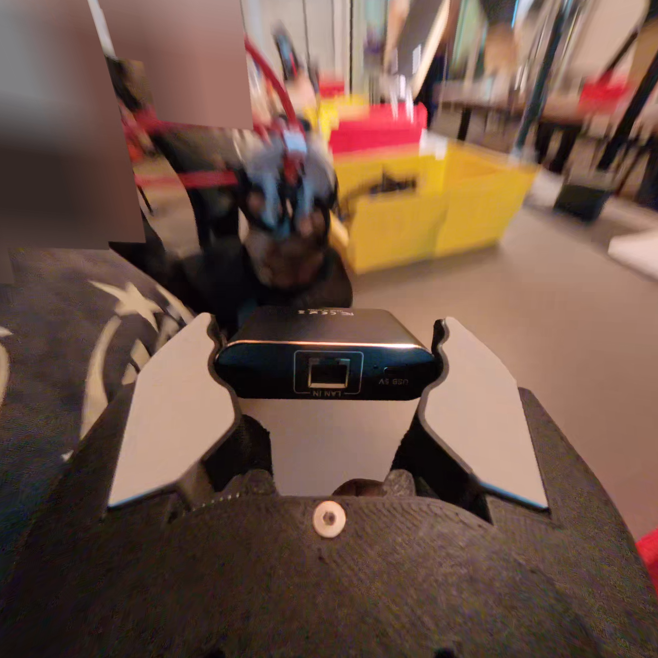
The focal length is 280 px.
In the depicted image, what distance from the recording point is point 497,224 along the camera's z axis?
0.434 metres

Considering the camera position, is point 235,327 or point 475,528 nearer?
point 475,528

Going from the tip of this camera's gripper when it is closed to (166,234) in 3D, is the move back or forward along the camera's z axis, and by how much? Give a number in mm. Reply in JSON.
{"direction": "forward", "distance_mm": 2051}

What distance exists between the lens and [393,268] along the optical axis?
42.1 centimetres

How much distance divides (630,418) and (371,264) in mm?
316

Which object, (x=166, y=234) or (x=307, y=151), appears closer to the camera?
(x=307, y=151)

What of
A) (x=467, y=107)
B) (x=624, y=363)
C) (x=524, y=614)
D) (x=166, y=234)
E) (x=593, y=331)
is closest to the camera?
(x=524, y=614)

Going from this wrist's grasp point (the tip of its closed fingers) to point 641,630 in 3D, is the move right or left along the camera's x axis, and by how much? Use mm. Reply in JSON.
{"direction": "right", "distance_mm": 47}

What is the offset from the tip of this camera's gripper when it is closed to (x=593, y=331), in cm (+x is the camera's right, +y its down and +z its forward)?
(29.9, 1.1, 16.7)

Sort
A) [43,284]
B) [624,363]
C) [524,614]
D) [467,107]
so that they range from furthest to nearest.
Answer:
1. [467,107]
2. [624,363]
3. [43,284]
4. [524,614]

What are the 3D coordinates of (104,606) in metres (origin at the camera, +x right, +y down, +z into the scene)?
(-0.032, 0.040, 0.040)

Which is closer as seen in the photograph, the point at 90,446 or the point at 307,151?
the point at 90,446

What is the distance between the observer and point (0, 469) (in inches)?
5.22

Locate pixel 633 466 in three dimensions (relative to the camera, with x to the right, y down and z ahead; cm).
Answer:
(23.1, 10.4, 20.9)

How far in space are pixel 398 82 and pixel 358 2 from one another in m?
5.238

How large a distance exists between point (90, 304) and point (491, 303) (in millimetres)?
417

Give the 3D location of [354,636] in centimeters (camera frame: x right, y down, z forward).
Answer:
(0.4, 4.2, 3.8)

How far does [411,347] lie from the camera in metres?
0.096

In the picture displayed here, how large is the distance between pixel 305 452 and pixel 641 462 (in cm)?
25.8

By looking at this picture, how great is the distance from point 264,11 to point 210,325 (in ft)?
22.023

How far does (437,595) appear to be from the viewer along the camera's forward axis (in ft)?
0.136

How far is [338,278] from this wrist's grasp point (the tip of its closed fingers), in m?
0.227

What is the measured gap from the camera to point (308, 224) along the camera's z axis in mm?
229

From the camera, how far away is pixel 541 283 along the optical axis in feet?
1.243

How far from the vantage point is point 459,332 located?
0.108m

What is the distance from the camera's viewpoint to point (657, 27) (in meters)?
1.242

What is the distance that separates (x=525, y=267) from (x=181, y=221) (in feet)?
8.671
